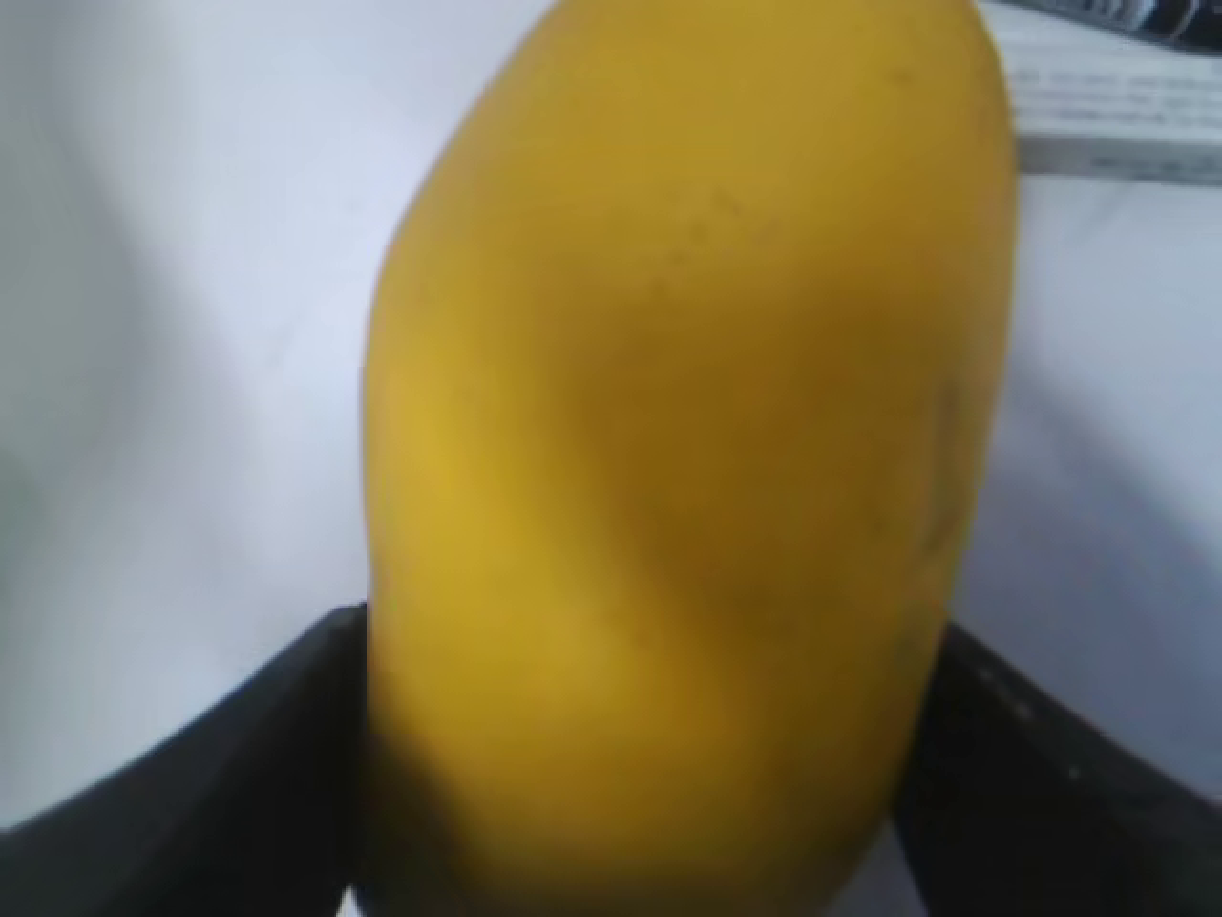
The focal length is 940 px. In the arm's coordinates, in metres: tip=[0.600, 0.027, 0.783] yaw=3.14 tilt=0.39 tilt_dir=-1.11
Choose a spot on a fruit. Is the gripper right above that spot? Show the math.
Fruit: pixel (650, 767)
Where the gripper would land: (632, 701)
Offset right in the image ≈ 0.008 m
Offset up in the image ≈ 0.009 m, ignoring height (the point only appears below the landing spot because of the viewpoint)
Image right, in the arm's axes = (cos(yaw), sin(yaw)) = (cos(3.14), sin(3.14)) = (-1.000, 0.002)
Image up, in the arm's axes = (-sin(yaw), cos(yaw)) = (-0.002, -1.000)
Move = offset right · image right + offset up · image up = 0.008 · (-1.000, 0.002) + 0.009 · (-0.002, -1.000) = (-0.008, -0.009) m
Target = tip + move = (0.600, 0.027) + (-0.008, -0.009) = (0.592, 0.018) m
Distance to move = √((-0.008)² + (-0.009)²) = 0.012 m
Lined up (within 0.02 m)? 0.012 < 0.02, so yes
